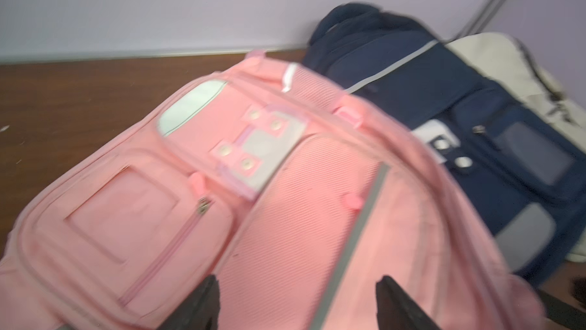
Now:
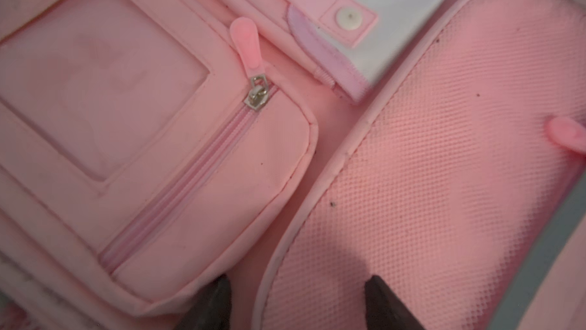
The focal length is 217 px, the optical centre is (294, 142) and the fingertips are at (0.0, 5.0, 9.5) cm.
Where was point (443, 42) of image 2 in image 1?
[289, 169]
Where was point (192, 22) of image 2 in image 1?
[171, 179]
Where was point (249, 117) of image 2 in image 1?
[198, 219]
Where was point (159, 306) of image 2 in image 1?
[145, 318]
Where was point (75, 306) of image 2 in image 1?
[105, 327]
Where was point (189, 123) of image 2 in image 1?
[168, 227]
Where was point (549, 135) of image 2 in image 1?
[343, 203]
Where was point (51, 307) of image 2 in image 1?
[94, 328]
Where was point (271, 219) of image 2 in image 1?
[206, 268]
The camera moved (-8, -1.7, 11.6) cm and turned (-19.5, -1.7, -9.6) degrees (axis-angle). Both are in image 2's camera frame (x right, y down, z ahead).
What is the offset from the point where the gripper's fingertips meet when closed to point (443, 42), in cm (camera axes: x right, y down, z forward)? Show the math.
Match in image 1: (289, 169)
Lens distortion: small
Corrected for the turn = (289, 169) rotated by (19.5, 1.7, 9.6) degrees = (297, 94)
Parallax in x = 297 - 443 = -146 px
Pixels from centre = 297 - 294 = 3 px
Depth = (focal length * move right - pixels from centre * move ahead) / parallax = (217 * (-8) - 3 * 11.6) / (-146) = (-1736 - 34.8) / (-146) = -1770.8 / (-146) = 12.1 cm
Right of the camera ~ 8.3 cm
Down from the camera ~ -5.2 cm
From the fingertips = (right, down, depth) - fingertips = (8.3, -5.2, 12.1) - (0.0, 5.0, 9.5) = (8.3, -10.2, 2.6) cm
If I closed now, would that point be between the fingertips? no
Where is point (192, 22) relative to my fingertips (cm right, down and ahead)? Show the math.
Match in image 1: (171, 179)
Lens distortion: small, but non-square pixels can throw off triangulation
Depth ~ 11.1 cm
Right of the camera ~ -5.2 cm
Down from the camera ~ -5.7 cm
From the fingertips = (right, down, depth) - fingertips = (-5.2, -5.7, 11.1) - (0.0, 5.0, 9.5) = (-5.2, -10.7, 1.6) cm
If I closed now, would that point be between the fingertips? no
